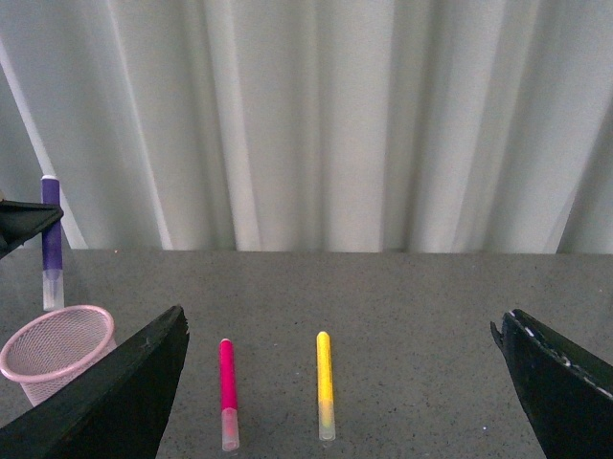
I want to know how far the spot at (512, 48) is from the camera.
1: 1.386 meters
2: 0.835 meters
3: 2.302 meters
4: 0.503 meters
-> 4
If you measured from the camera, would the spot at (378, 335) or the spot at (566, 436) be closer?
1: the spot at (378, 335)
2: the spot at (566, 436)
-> 2
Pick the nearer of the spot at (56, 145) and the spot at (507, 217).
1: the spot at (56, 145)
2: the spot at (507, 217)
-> 1
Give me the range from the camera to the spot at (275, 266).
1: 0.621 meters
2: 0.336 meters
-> 1
